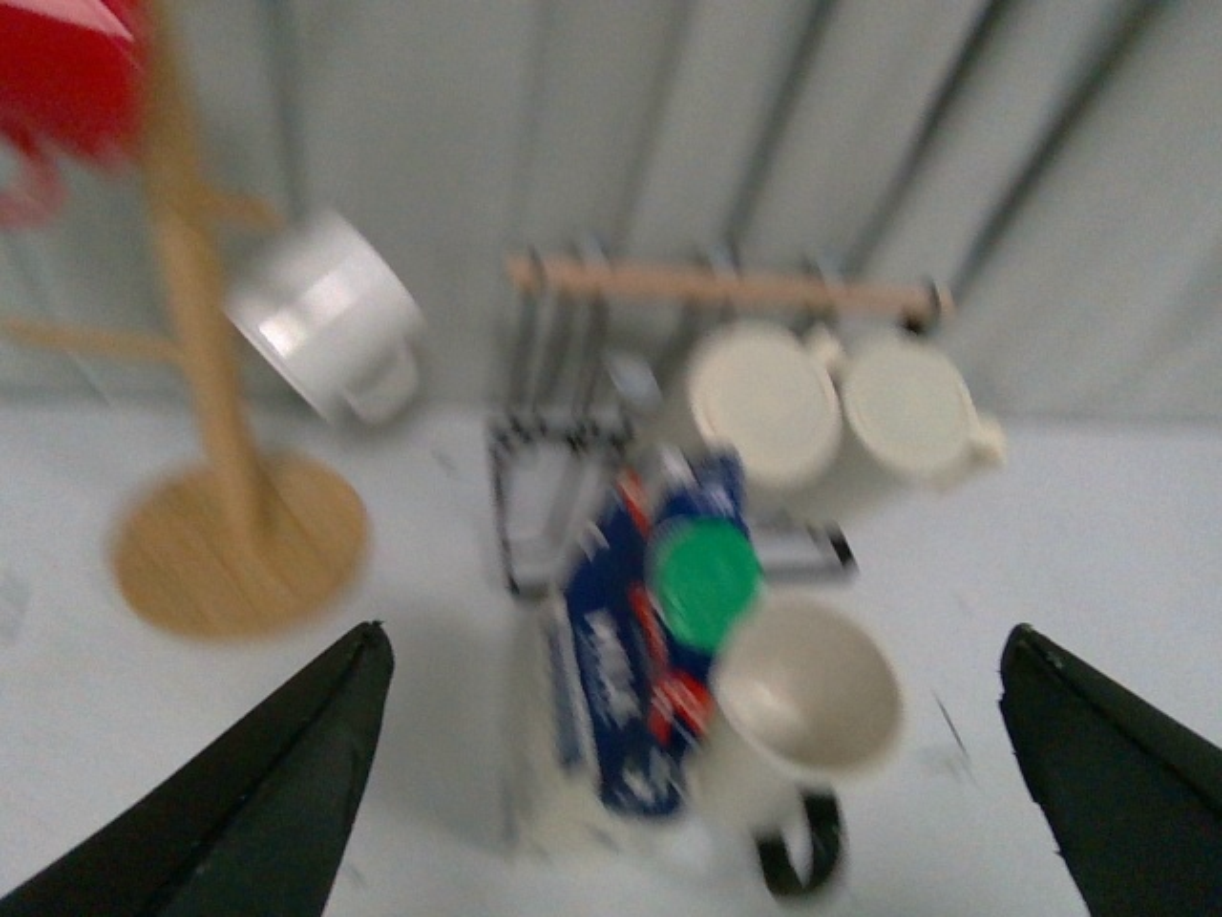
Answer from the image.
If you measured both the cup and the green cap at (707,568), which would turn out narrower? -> The green cap
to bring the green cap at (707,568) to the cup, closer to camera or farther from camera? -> Farther
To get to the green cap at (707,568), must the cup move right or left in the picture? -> Right
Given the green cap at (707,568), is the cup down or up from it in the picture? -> Up
